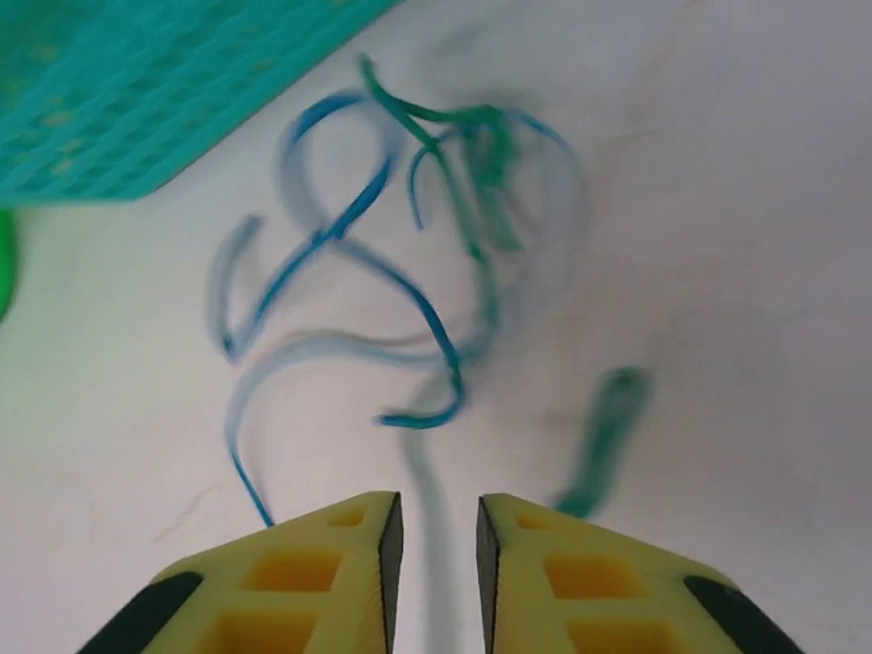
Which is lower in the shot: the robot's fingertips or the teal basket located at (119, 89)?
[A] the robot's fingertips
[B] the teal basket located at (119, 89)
[A] the robot's fingertips
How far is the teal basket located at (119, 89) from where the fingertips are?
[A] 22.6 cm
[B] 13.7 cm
[B] 13.7 cm
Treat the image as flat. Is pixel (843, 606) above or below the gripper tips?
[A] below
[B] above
[A] below
